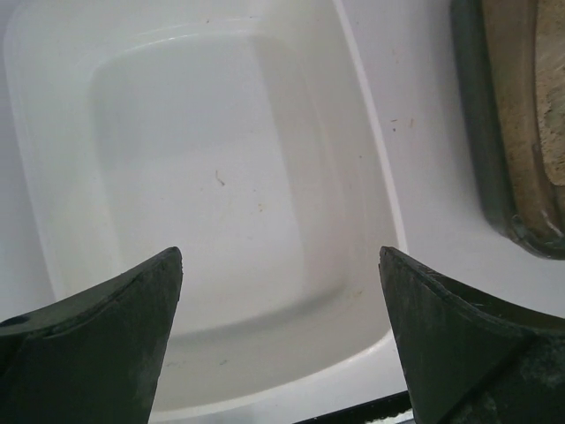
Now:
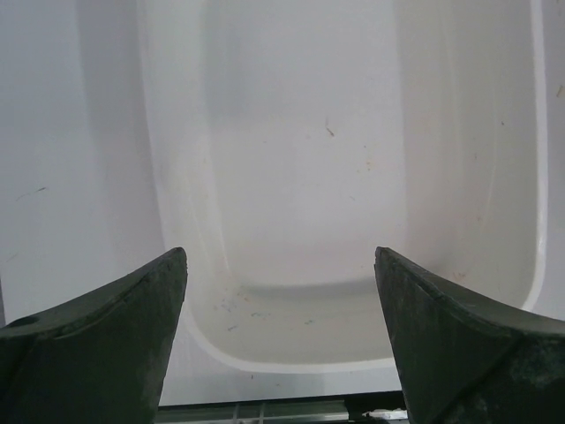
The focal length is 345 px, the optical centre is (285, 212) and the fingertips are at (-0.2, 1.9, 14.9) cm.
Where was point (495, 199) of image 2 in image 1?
[369, 221]
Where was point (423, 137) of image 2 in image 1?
[304, 177]
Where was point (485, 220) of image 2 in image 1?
[367, 240]
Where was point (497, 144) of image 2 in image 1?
[361, 174]
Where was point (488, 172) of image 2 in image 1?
[360, 199]
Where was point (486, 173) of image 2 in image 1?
[359, 200]
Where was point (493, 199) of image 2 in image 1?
[368, 221]
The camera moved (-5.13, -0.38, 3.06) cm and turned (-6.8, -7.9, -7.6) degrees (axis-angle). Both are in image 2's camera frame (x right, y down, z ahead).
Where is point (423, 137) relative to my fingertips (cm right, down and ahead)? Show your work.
Same point in image 1: (304, 177)
Lens distortion: small
Corrected for the turn = (304, 177) rotated by (6.8, 7.9, 7.6) degrees = (361, 140)
Shift in x = 361 - 423 = -62 px
Pixels from centre = 361 - 285 = 76 px
Depth = (focal length * move right - pixels from centre * move ahead) / shift = (345 * (-5.13) - 76 * 3.06) / (-62) = (-1769.85 - 232.56) / (-62) = -2002.41 / (-62) = 32.3 cm
Right of the camera = (x - centre x) * depth / focal length = (423 - 285) * 32.3 / 345 = 12.9 cm
Down from the camera = (y - centre y) * depth / focal length = (137 - 212) * 32.3 / 345 = -7.0 cm
Offset = (right, down, depth) - fingertips = (12.9, -7.0, 32.3) - (-0.2, 1.9, 14.9) = (13.1, -8.9, 17.4) cm
Between the fingers? no
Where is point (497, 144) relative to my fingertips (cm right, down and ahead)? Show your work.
Same point in image 1: (361, 174)
Lens distortion: small
Corrected for the turn = (361, 174) rotated by (6.8, 7.9, 7.6) degrees = (422, 144)
Shift in x = 422 - 497 = -75 px
Pixels from centre = 422 - 285 = 137 px
Depth = (focal length * move right - pixels from centre * move ahead) / shift = (345 * (-5.13) - 137 * 3.06) / (-75) = (-1769.85 - 419.22) / (-75) = -2189.07 / (-75) = 29.2 cm
Right of the camera ~ 18.2 cm
Down from the camera ~ -5.9 cm
Offset = (right, down, depth) - fingertips = (18.2, -5.9, 29.2) - (-0.2, 1.9, 14.9) = (18.4, -7.8, 14.3) cm
Between the fingers? no
